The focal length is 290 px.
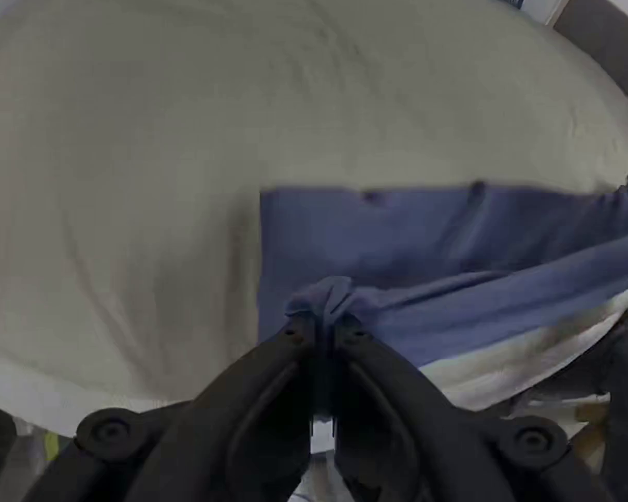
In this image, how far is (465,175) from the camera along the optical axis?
24.8 cm

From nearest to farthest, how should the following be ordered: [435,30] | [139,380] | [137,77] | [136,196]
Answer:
[139,380]
[136,196]
[137,77]
[435,30]

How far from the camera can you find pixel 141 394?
0.15 meters

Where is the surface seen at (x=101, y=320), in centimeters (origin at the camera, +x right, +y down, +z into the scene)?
(-13.5, 5.1, 15.6)

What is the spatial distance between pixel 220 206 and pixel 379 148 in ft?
0.47

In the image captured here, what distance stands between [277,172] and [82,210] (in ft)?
0.51

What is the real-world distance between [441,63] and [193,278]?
16.23 inches

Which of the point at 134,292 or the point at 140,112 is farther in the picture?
the point at 140,112

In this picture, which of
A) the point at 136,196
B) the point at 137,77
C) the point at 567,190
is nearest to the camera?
the point at 136,196

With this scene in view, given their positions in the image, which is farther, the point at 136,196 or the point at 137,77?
the point at 137,77

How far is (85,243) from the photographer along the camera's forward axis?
0.551ft

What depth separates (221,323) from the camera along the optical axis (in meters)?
0.17

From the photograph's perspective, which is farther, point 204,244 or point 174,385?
point 204,244

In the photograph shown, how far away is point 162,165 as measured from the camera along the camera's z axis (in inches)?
7.89

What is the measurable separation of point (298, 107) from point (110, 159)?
0.563 feet

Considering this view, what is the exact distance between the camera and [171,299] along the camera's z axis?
17.1cm

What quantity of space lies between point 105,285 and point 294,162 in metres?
0.17

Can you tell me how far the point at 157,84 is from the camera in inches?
9.06

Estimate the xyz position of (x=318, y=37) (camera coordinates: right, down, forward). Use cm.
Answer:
(0.3, -26.5, 30.0)

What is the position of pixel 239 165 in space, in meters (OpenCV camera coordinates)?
(-0.057, -0.064, 0.212)

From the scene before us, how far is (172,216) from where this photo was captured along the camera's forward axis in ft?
0.62

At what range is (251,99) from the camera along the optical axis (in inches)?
9.42

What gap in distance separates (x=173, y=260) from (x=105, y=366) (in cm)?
8.6
